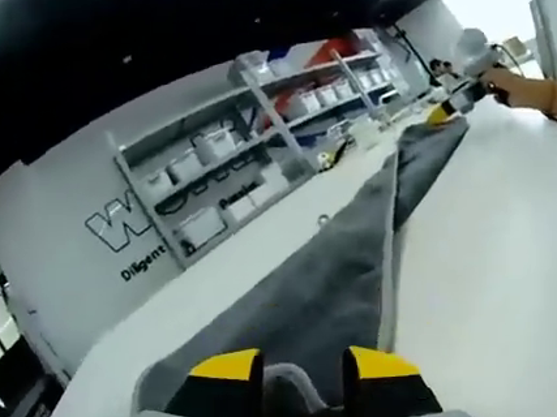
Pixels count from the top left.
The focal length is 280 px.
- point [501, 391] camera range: 6.1 cm
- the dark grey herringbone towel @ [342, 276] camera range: 23.4 cm
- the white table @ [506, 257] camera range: 12.2 cm
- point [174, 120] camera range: 231.2 cm
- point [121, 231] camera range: 243.8 cm
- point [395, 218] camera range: 28.0 cm
